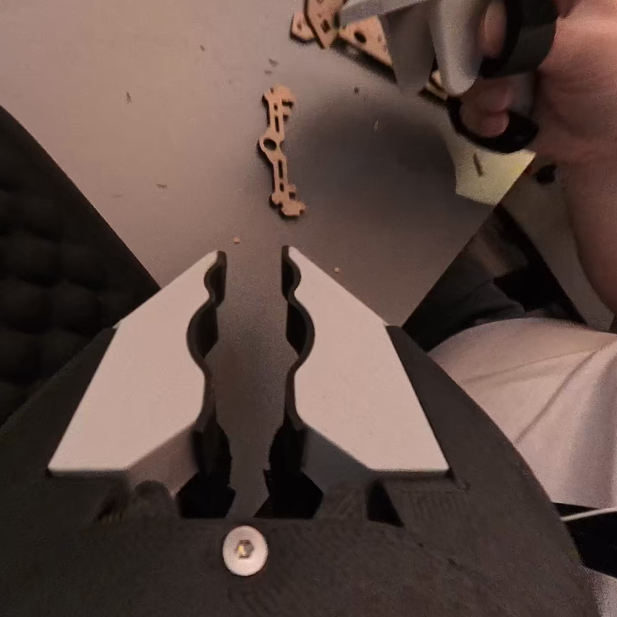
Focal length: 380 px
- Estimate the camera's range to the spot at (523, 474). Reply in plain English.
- Maybe 71 mm.
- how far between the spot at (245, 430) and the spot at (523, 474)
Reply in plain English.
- Around 113 mm.
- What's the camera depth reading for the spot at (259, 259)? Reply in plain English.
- Around 179 mm.
